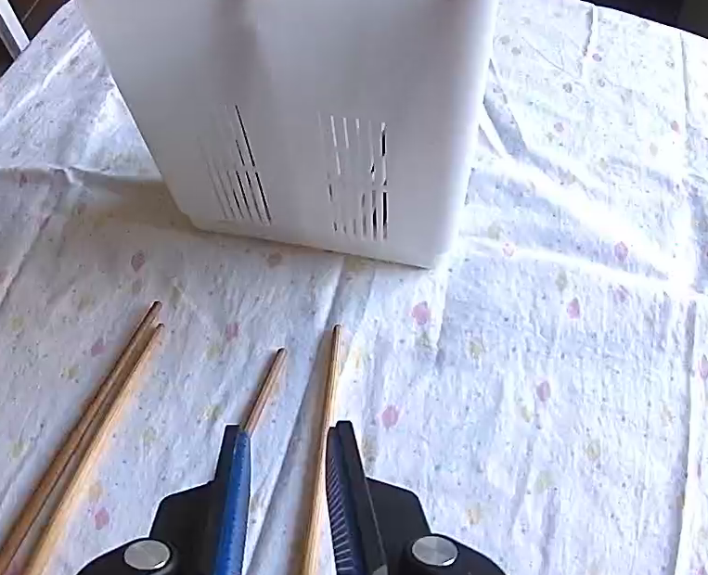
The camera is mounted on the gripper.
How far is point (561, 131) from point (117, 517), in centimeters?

~31.4 cm

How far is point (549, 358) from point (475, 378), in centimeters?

~3.7 cm

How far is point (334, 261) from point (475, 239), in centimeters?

~7.2 cm

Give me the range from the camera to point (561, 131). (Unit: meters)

Estimated at 0.318 m.

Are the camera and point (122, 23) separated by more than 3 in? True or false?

true

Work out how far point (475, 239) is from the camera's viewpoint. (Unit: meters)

Looks like 0.283 m.

